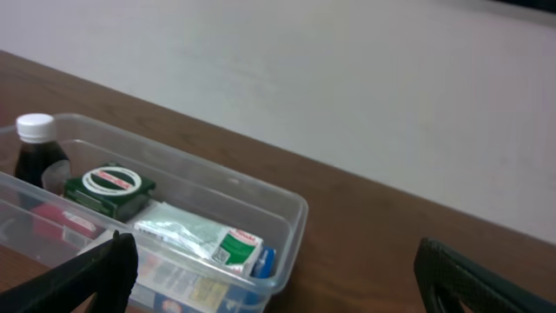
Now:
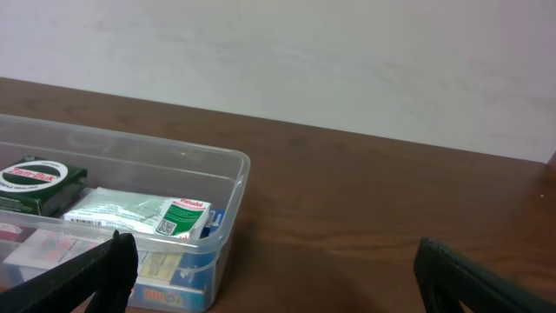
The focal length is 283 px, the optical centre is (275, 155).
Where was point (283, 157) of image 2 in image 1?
[328, 203]
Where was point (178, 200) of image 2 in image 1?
[233, 230]
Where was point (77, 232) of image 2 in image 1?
[141, 242]
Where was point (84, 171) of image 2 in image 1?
[153, 184]
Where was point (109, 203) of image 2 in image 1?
[173, 220]
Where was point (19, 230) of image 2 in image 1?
[93, 228]
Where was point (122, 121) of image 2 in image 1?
[183, 138]
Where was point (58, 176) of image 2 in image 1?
[133, 185]
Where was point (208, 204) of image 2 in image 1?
[261, 241]
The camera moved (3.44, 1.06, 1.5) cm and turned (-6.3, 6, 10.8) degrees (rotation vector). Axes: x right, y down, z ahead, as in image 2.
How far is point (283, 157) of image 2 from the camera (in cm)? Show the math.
Same point in image 1: (328, 203)
Lens distortion: small
With the camera's turn undone = (328, 203) rotated by (6.3, -6, -10.8) degrees = (302, 163)
Shift in x = 302 - 283 = 19 px
Pixels from centre = 302 - 275 = 27 px
Depth = (focal length * move right - pixels from centre * move ahead) / shift = (283 * 3.44 - 27 * 1.5) / 19 = (973.52 - 40.5) / 19 = 933.02 / 19 = 49.1 cm
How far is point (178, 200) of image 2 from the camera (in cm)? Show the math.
Same point in image 1: (233, 230)
Lens distortion: small
With the camera's turn undone = (233, 230) rotated by (6.3, -6, -10.8) degrees = (216, 208)
Shift in x = 216 - 178 = 38 px
Pixels from centre = 216 - 275 = -59 px
Depth = (focal length * move right - pixels from centre * move ahead) / shift = (283 * 3.44 - (-59) * 1.5) / 38 = (973.52 - (-88.5)) / 38 = 1062.02 / 38 = 27.9 cm
